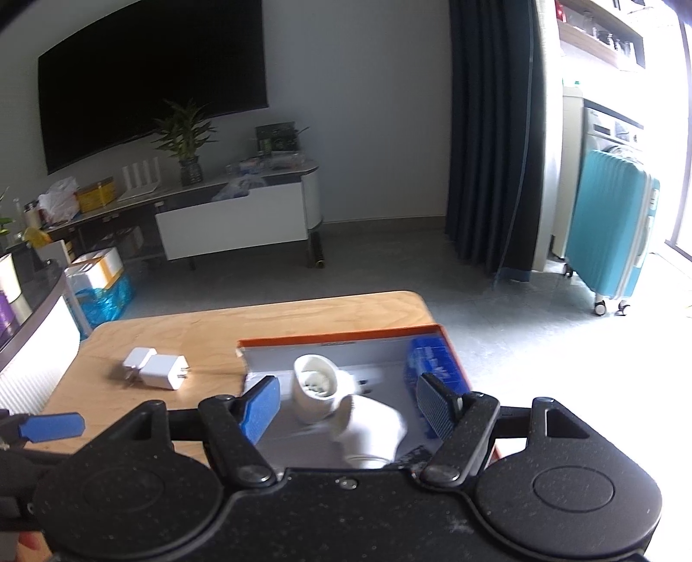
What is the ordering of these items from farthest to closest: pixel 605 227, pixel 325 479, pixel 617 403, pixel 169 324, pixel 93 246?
pixel 93 246, pixel 605 227, pixel 617 403, pixel 169 324, pixel 325 479

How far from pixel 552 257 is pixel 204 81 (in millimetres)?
1861

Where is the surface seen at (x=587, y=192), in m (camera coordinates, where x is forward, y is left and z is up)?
(1.006, -0.990, 0.461)

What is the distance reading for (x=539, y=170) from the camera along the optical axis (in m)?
0.936

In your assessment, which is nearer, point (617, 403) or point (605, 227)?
point (617, 403)

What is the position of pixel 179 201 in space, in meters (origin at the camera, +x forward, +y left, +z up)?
(1.113, 0.685, 0.409)

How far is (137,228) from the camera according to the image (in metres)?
1.283

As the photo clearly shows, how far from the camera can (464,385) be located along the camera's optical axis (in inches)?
9.86

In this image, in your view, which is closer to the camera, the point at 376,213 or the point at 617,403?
the point at 617,403

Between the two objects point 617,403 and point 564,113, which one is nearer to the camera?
point 617,403

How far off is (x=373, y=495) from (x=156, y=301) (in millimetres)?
1432

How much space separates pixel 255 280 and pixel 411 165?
0.927m

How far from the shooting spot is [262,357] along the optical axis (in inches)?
13.42

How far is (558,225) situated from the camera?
1.320m

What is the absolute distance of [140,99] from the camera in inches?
40.71

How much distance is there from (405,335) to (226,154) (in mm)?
1388

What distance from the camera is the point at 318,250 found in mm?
1401

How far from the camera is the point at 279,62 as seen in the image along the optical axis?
1.133m

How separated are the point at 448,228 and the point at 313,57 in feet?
3.498

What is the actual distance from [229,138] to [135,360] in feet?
4.281

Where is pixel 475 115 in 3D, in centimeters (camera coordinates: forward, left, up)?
(105.0, -50.2, 74.7)

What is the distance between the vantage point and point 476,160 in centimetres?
113.9

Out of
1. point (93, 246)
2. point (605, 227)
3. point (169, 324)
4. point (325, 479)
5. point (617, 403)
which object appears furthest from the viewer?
point (93, 246)
